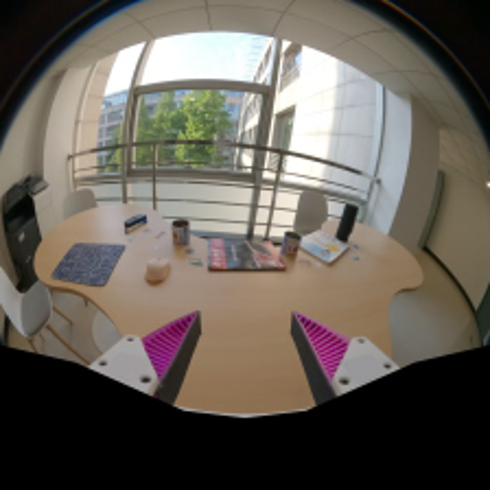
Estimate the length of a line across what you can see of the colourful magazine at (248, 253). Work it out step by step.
Real span ≈ 26.5 cm
Opposite edges: (208, 253), (276, 253)
Span in pixels = 276 - 208 = 68 px
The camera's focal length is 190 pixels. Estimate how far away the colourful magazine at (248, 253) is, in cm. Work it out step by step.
Depth = focal length * real span / span in pixels = 190 * 26.5 / 68 = 74.0 cm
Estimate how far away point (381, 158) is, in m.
1.845
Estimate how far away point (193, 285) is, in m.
0.550
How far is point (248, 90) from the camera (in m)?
1.479
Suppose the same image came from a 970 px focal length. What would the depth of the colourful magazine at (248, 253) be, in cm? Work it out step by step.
Depth = focal length * real span / span in pixels = 970 * 26.5 / 68 = 378.0 cm
